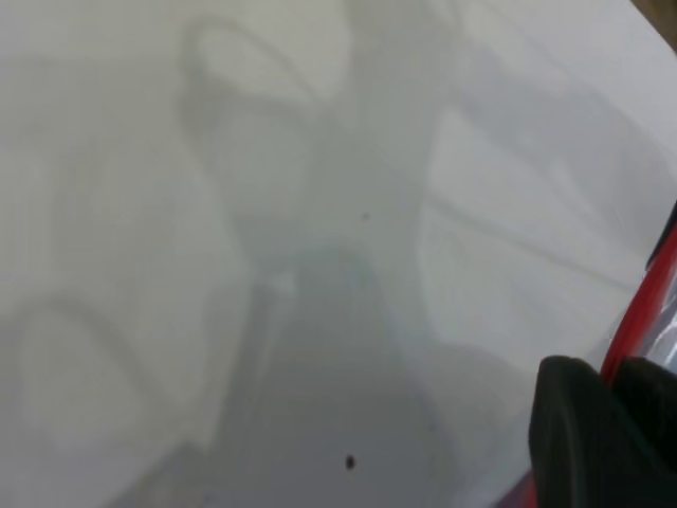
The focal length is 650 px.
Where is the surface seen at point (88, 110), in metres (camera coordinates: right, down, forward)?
(-0.090, -0.053, 0.228)

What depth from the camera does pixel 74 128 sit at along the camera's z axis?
222 mm

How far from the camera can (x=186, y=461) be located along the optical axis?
0.670ft

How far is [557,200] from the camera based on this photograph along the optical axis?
38.4cm

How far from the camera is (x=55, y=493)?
183 mm

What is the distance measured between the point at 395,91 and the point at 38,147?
0.587 feet

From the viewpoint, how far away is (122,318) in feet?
0.68

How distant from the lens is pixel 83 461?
0.619 feet

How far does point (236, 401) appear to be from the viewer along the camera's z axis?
22.2 centimetres

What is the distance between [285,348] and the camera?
0.24 metres

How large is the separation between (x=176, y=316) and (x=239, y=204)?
0.05m

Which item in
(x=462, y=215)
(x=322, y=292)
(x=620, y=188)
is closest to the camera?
(x=322, y=292)

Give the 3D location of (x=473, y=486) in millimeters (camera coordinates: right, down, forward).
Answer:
(53, 93, 269)

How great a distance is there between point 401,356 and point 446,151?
12.1 centimetres

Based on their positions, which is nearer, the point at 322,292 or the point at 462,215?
the point at 322,292

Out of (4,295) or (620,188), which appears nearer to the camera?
(4,295)

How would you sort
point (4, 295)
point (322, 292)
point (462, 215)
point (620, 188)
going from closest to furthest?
point (4, 295) → point (322, 292) → point (462, 215) → point (620, 188)

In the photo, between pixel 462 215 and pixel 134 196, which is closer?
pixel 134 196

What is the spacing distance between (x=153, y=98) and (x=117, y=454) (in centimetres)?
12.9

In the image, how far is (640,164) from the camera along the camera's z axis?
0.46 metres

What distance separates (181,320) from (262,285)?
0.116ft

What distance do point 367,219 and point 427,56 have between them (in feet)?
0.40

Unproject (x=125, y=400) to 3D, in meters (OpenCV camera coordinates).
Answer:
(-0.067, 0.043, 0.200)
